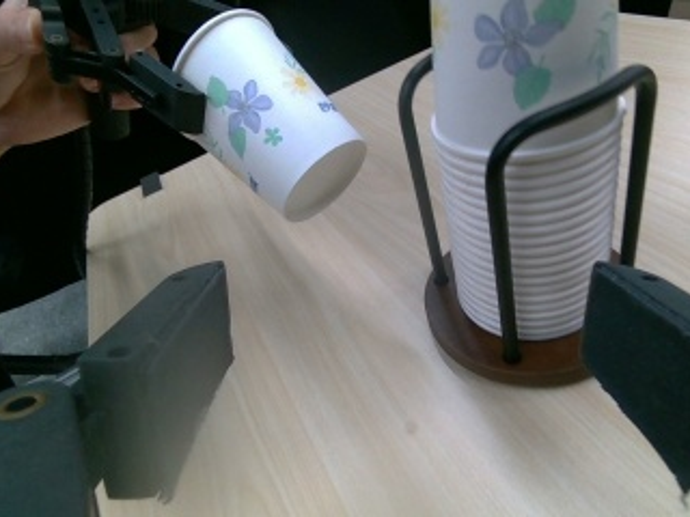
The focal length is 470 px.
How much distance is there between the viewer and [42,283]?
123.1 cm

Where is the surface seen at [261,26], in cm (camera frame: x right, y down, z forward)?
(-3.8, -10.7, 21.6)

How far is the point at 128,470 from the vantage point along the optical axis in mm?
68

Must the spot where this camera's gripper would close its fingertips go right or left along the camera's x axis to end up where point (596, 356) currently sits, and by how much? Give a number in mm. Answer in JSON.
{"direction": "right", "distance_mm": 37}

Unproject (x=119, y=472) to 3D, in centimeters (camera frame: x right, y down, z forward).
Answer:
(-3.2, 3.1, 6.8)

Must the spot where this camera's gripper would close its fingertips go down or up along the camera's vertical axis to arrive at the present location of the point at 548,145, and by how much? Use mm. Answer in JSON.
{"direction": "up", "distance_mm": 45}

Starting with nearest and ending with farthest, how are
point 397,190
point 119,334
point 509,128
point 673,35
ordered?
point 119,334 < point 509,128 < point 397,190 < point 673,35

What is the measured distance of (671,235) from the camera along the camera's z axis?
253mm

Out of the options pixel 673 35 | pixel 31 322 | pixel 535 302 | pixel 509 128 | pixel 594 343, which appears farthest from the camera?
pixel 31 322

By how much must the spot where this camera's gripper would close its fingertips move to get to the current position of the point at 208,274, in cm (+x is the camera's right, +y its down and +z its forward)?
(-3.9, -0.3, -2.2)

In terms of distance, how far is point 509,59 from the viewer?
0.143m

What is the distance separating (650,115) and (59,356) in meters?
1.416

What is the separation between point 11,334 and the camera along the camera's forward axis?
1405 millimetres

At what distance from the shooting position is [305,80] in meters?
0.213

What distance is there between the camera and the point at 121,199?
49.7 cm

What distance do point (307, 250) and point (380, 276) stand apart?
0.222ft

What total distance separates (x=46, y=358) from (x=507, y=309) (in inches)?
53.37

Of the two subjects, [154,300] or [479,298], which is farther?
[479,298]

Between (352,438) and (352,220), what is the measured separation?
17.2cm

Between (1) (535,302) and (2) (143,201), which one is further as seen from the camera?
(2) (143,201)

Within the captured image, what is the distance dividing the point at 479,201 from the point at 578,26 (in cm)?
6.6

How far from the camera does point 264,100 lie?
0.203m

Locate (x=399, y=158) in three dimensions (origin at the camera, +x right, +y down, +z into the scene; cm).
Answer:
(4.7, -8.5, 39.7)

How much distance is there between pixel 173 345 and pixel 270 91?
0.157 meters

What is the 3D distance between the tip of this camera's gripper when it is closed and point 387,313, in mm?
162

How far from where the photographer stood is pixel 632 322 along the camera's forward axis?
80 mm

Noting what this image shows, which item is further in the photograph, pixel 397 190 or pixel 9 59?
pixel 397 190
